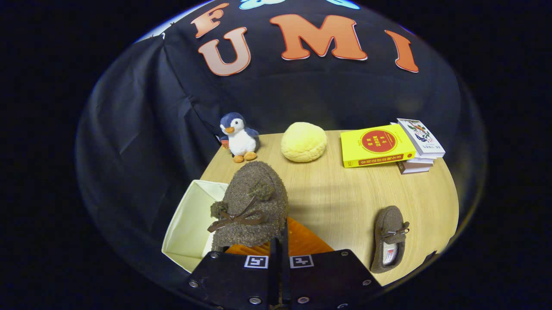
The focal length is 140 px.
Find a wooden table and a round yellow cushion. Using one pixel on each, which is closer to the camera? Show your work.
Wooden table: pixel (345, 198), depth: about 37.7 cm
Round yellow cushion: pixel (303, 141), depth: about 45.3 cm
Comparison: 37.7 < 45.3
Closer: wooden table
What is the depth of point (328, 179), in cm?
44.2
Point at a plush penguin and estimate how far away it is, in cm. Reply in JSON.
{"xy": [239, 137], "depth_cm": 54.4}
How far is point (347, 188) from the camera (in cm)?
39.8
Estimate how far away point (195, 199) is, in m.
0.32
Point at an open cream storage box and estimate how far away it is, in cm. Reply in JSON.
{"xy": [189, 223], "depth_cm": 28.5}
